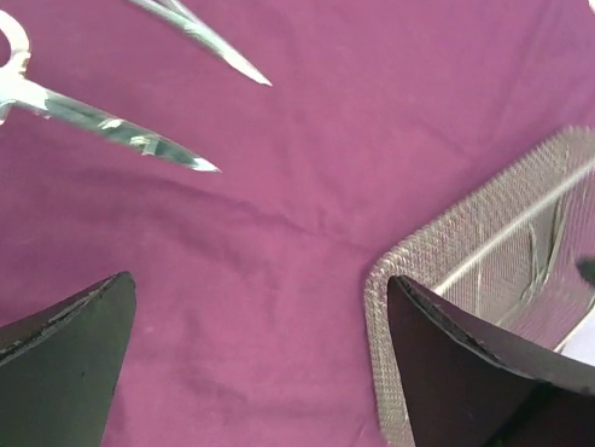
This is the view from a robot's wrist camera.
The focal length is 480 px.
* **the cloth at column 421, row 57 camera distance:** 34.7cm
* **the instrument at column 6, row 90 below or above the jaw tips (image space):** above
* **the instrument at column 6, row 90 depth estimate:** 19.8cm
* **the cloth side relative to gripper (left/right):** right
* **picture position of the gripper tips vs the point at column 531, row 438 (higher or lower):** higher
